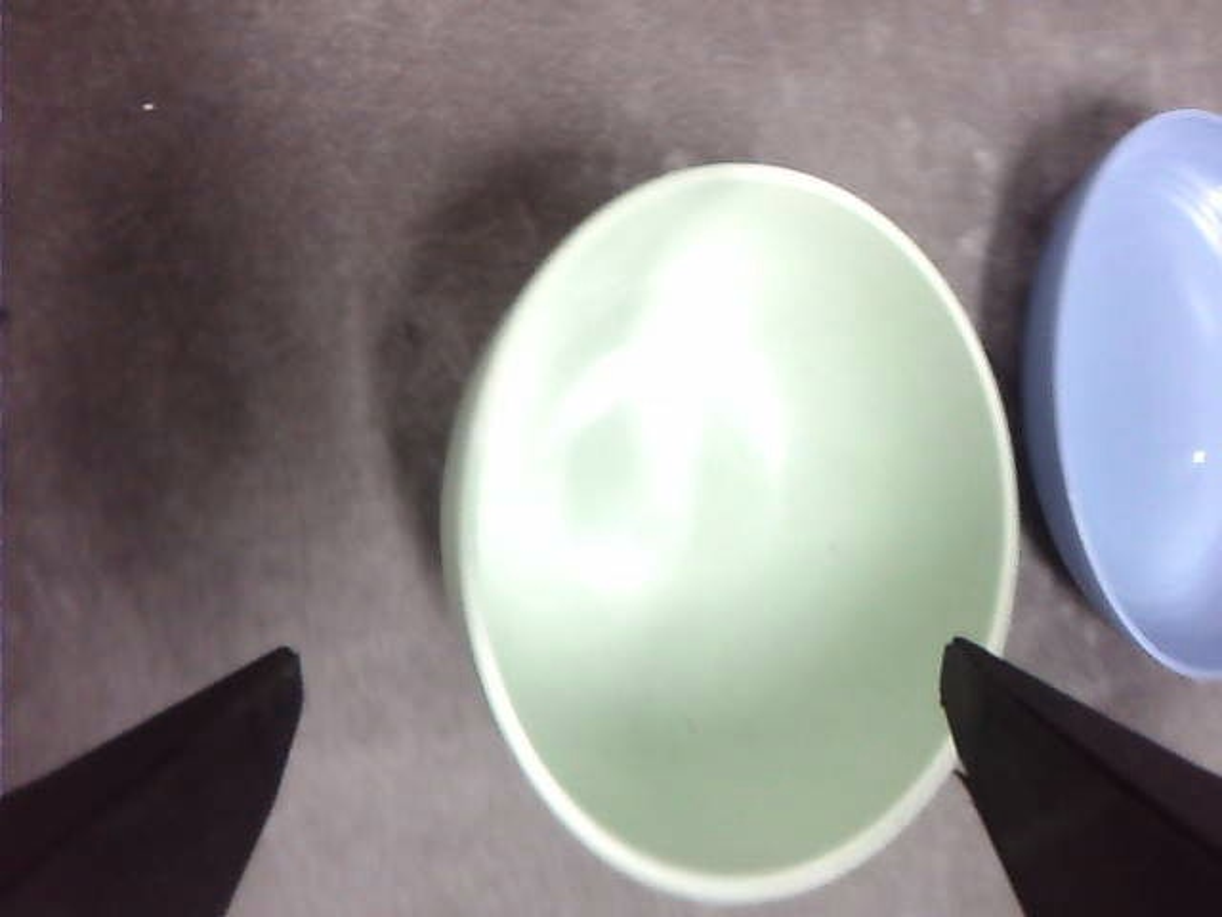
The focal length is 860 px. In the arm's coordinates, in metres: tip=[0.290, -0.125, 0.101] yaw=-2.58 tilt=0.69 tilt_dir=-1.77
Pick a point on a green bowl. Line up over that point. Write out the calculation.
Green bowl: at (728, 514)
Going straight down, the gripper lands at: (449, 630)
Gap right in the image ~ 0.073 m
Gap up in the image ~ 0.027 m
Image right, in the arm's axes = (cos(yaw), sin(yaw)) = (cos(-2.58), sin(-2.58)) = (-0.846, -0.533)
Image up, in the arm's axes = (-sin(yaw), cos(yaw)) = (0.533, -0.846)
Move = gap right * image right + gap up * image up = 0.073 * (-0.846, -0.533) + 0.027 * (0.533, -0.846) = (-0.047, -0.062) m
Goal = tip + move = (0.290, -0.125) + (-0.047, -0.062) = (0.243, -0.187) m
Distance to move = sqrt((-0.047)**2 + (-0.062)**2) = 0.078 m
Lined up to begin with (within 0.02 m)? 0.078 >= 0.02, so no
